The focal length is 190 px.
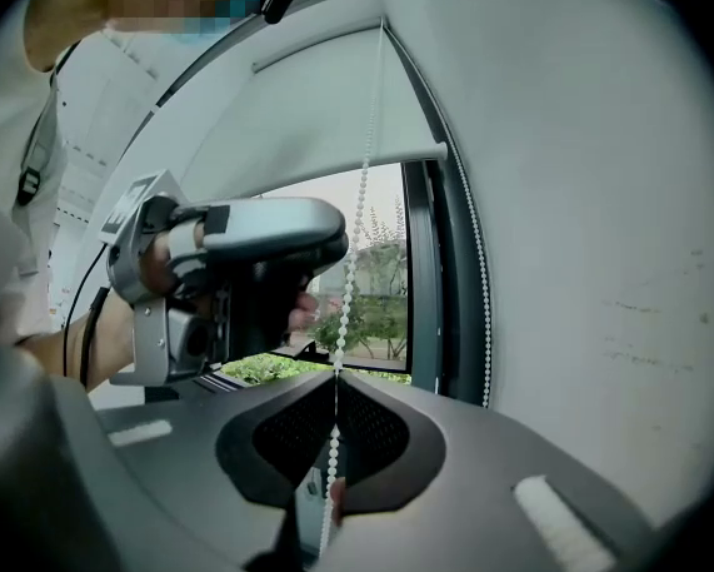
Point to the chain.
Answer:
(360,215)

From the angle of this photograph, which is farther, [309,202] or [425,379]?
[425,379]

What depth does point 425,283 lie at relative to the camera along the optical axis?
0.24 meters

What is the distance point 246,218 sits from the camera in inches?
3.38

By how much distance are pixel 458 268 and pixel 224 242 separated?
211mm

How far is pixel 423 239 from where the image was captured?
0.25 m

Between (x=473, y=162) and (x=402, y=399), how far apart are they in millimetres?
260

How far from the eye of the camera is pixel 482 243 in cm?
19.2

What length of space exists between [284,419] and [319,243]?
8.6cm

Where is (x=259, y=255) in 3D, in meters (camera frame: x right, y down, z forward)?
(-0.052, -0.016, 0.093)

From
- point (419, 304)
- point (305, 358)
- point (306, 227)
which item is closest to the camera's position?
point (306, 227)

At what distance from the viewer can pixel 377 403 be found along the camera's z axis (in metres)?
0.07

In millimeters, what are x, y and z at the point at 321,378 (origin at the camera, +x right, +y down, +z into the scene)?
(-18, 49, 93)

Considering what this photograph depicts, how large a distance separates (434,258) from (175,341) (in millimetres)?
268

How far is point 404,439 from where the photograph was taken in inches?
2.24

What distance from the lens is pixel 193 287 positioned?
99 mm

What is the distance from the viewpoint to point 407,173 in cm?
28.0

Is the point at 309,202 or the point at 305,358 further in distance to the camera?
the point at 305,358
